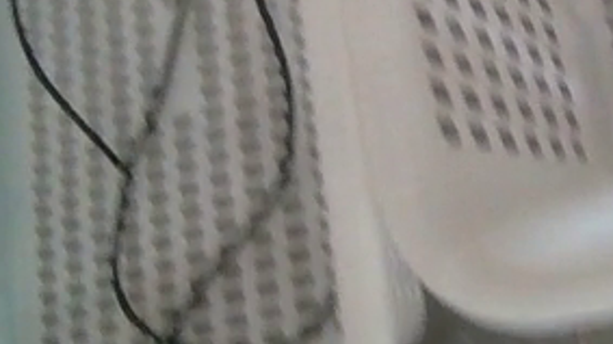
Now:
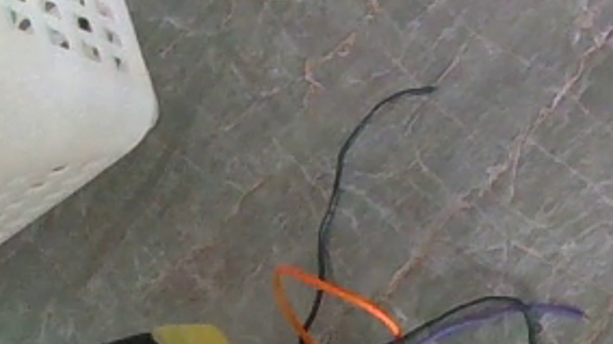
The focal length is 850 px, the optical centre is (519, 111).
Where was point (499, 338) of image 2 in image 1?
out of view
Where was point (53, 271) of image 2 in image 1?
out of view
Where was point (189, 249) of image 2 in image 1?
out of view
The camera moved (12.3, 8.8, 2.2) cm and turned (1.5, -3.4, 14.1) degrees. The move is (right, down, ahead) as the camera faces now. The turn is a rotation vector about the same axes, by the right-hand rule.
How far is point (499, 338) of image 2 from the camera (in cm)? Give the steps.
Match in image 1: out of view, so can't triangulate
Depth ~ 22.6 cm
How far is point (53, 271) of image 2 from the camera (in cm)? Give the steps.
Match in image 1: out of view, so can't triangulate
Depth ~ 30.2 cm
